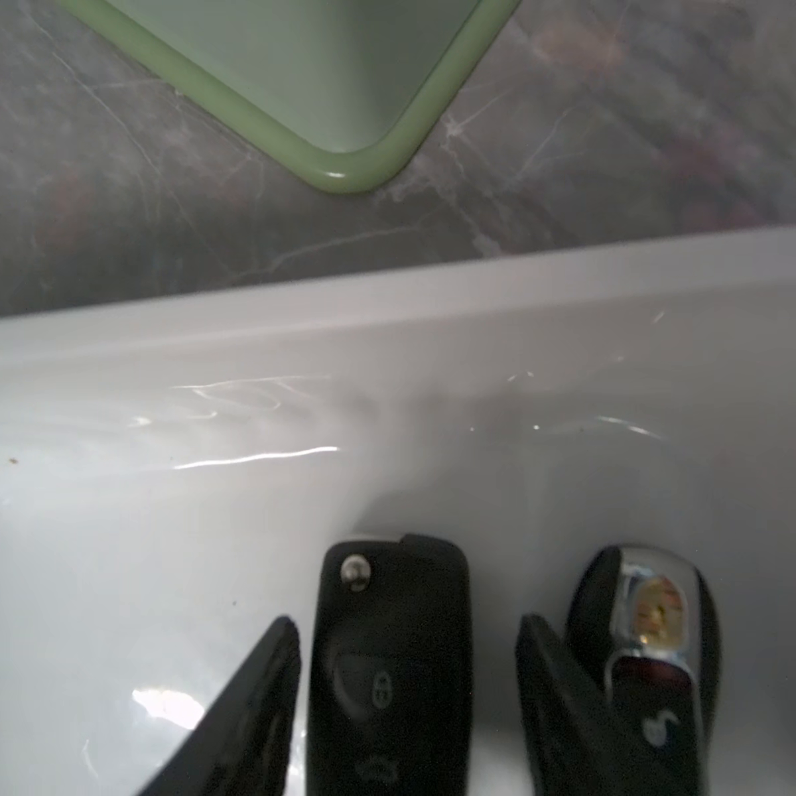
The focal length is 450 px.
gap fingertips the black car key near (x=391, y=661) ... 0.3 in
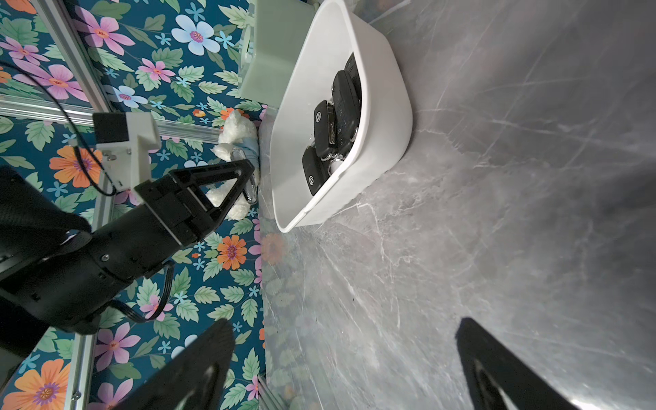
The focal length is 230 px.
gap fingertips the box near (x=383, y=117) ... 5.3 in
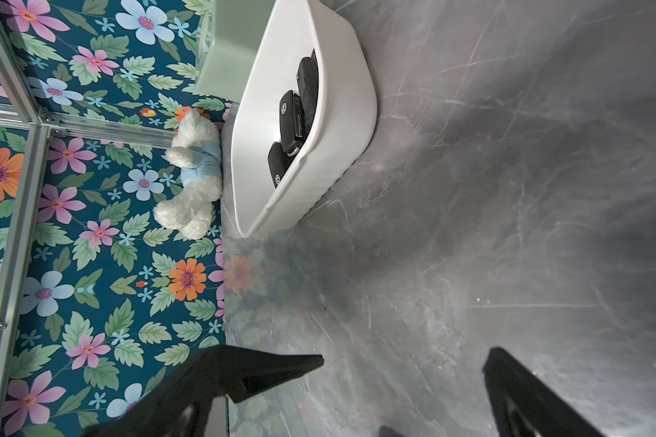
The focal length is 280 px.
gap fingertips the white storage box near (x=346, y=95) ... 6.5 in
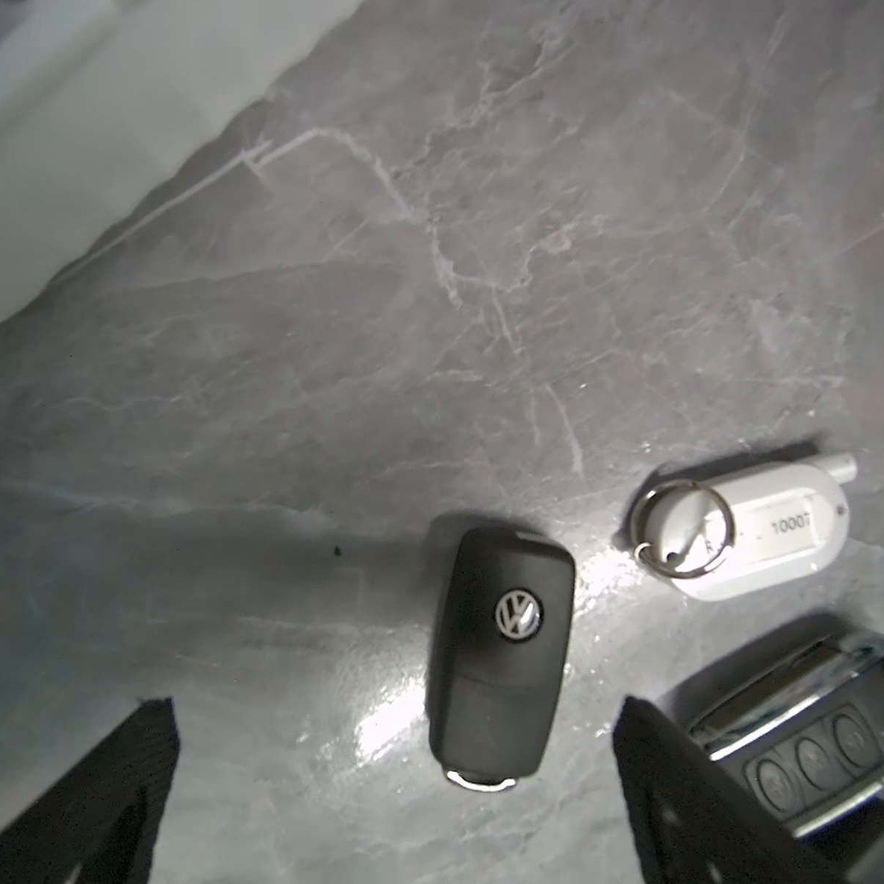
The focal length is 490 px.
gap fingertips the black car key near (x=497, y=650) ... 1.7 in
